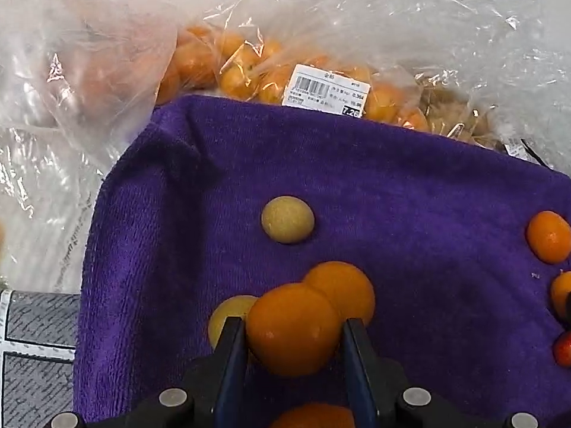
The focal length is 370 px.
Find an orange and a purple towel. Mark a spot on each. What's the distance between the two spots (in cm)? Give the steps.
Orange: pixel (294, 325), depth ~ 10.7 cm
Purple towel: pixel (432, 215), depth ~ 22.5 cm
Offset in the image plane ~ 9.9 cm
Depth offset = 22.5 - 10.7 = 11.8 cm
Straight-line distance = sqrt(offset in the image plane**2 + depth offset**2) = sqrt(9.9**2 + 11.8**2) = 15.4 cm
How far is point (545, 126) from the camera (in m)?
0.298
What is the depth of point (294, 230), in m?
0.172
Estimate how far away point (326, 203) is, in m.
0.208
